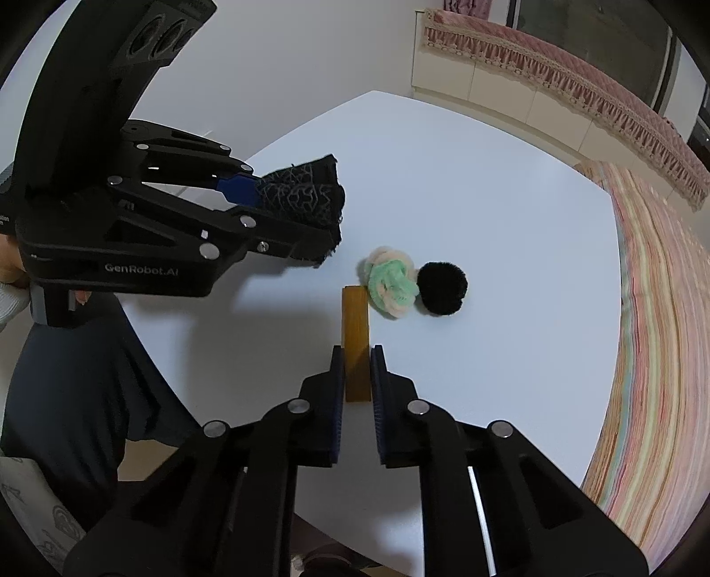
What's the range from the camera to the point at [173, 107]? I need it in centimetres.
38.2 cm

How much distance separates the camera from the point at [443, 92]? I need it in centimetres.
120.3 cm

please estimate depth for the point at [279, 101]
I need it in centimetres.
62.9 cm

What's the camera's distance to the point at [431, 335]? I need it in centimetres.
13.7 cm

